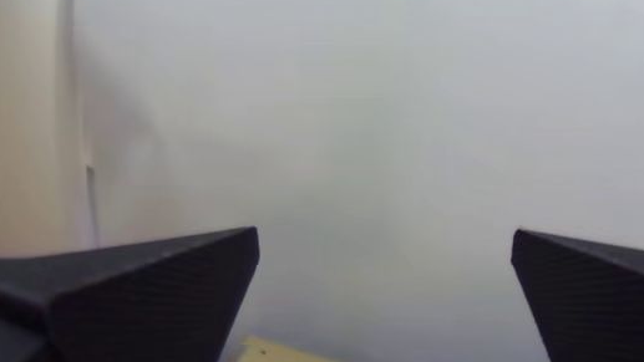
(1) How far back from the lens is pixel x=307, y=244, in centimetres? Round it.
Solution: 61 centimetres
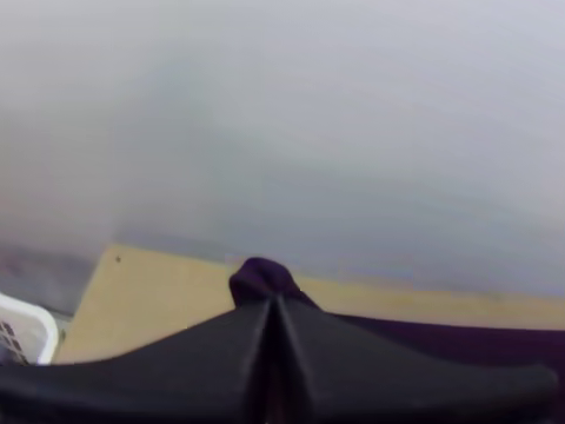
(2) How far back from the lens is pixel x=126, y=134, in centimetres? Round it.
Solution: 51 centimetres
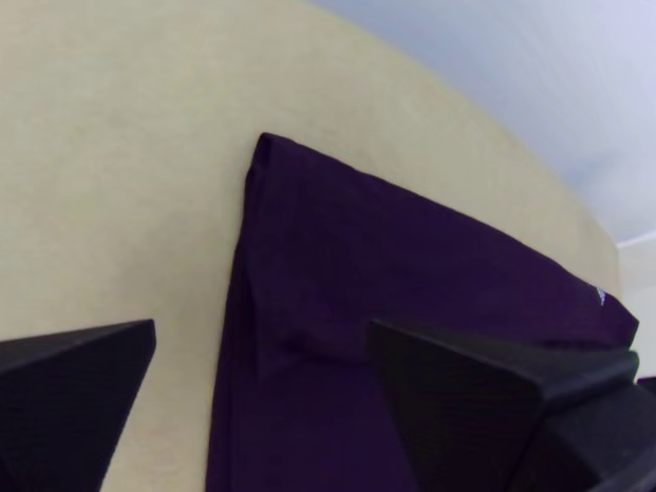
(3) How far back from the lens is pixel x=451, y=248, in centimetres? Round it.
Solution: 31 centimetres
